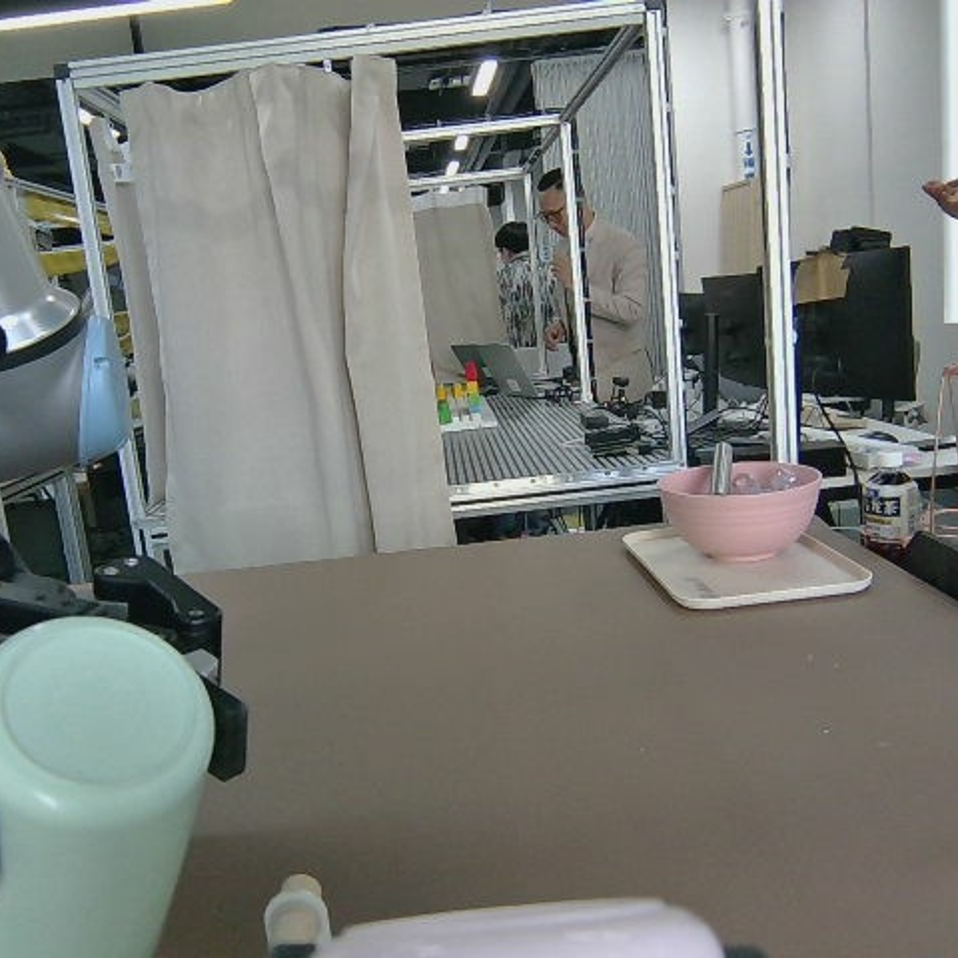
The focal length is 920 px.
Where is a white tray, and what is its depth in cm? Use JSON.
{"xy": [807, 569], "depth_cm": 107.9}
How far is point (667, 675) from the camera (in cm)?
84.6
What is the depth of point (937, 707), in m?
0.73
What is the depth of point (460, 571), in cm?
124.7
